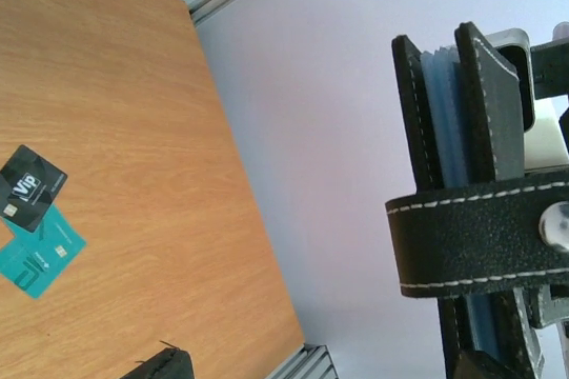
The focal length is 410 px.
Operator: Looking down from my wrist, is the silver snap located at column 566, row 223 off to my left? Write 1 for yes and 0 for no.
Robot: 0
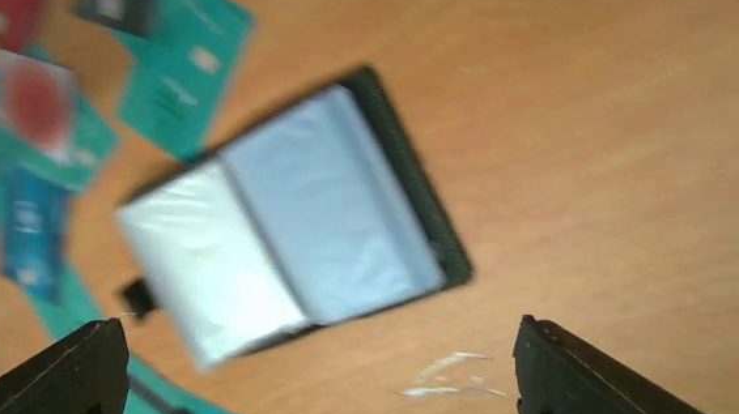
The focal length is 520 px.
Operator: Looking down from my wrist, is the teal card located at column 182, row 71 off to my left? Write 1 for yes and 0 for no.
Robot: 1
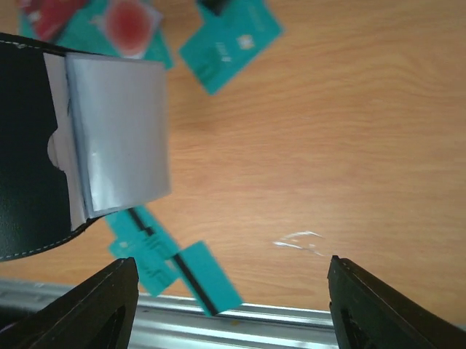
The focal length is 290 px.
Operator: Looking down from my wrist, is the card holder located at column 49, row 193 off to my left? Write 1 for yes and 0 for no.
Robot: 1
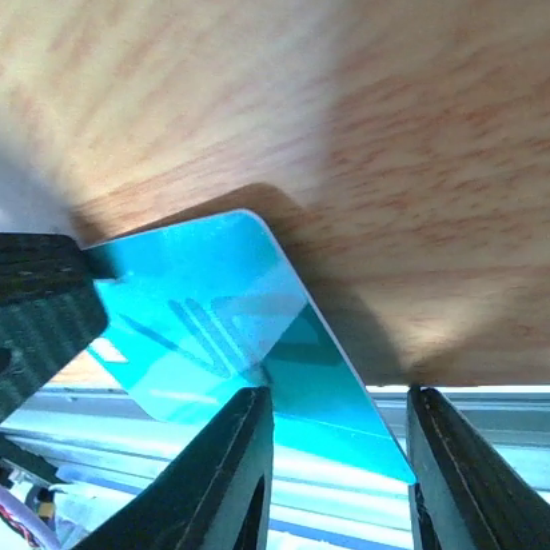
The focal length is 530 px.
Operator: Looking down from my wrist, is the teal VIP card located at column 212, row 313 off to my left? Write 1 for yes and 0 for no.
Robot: 1
